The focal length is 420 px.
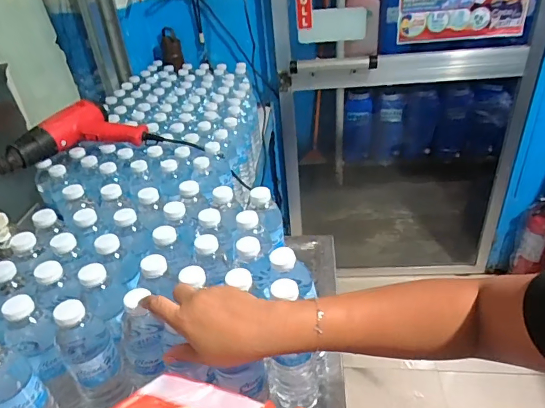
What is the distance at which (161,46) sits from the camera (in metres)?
1.476

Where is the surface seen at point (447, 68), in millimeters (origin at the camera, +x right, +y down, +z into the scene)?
(601, -464, 1477)

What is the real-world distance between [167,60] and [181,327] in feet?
4.205

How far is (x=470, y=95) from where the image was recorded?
2.449m

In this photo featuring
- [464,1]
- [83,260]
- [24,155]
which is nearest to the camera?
[83,260]

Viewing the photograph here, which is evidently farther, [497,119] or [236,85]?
[497,119]

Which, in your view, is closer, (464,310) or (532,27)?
(464,310)

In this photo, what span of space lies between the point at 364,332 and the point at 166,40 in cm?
135.4

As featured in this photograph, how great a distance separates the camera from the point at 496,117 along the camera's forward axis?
247.9 centimetres

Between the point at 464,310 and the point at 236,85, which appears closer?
the point at 464,310

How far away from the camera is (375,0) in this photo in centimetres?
218.0

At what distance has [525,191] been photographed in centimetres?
177.8

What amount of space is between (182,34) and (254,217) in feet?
3.656

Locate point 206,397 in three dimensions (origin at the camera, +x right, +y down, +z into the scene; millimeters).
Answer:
(-65, 192, 407)

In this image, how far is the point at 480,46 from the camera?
1.422 meters

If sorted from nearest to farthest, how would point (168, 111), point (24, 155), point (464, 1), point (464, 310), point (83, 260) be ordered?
point (464, 310), point (83, 260), point (24, 155), point (168, 111), point (464, 1)

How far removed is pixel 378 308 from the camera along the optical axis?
410mm

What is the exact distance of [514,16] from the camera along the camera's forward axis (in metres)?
1.381

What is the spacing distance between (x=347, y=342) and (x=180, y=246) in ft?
1.062

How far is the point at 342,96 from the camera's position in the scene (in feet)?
7.019

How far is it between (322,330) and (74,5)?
1.314 metres

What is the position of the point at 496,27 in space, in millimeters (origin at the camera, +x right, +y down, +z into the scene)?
(730, -572, 1404)

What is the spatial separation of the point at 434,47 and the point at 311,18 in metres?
0.420
